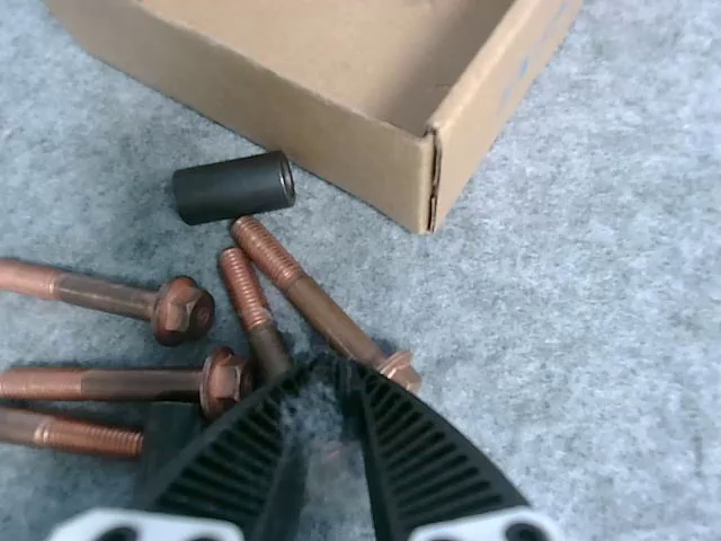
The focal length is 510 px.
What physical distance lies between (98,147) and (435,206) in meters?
0.119

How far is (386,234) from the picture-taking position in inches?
6.20

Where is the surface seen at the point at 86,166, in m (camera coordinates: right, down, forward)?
(-0.096, -0.035, 0.171)

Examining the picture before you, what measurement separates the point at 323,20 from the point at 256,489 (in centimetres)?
15.8

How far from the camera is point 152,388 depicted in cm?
13.9

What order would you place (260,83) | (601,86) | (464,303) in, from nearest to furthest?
(260,83), (464,303), (601,86)

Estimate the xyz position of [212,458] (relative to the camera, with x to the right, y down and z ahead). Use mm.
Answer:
(-28, 32, 89)

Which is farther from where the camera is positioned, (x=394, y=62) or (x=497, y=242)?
(x=394, y=62)

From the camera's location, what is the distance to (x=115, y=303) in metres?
0.146

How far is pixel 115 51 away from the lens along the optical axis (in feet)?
0.555

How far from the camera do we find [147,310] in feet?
0.471

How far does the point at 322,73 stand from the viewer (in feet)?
0.574

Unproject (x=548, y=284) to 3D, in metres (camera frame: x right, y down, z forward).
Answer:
(0.051, 0.004, 0.149)

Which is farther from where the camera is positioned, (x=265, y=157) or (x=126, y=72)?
(x=126, y=72)

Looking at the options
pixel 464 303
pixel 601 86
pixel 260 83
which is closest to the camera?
pixel 260 83

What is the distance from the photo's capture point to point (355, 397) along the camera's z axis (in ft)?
0.361

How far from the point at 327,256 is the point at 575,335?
0.249ft

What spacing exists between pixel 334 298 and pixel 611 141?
0.101 meters

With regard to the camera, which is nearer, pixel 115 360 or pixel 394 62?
pixel 115 360

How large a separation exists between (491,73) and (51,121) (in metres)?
0.153

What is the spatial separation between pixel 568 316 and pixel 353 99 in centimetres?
9.8

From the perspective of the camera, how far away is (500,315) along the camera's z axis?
14.7cm

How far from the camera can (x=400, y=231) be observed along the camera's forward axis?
6.20 inches
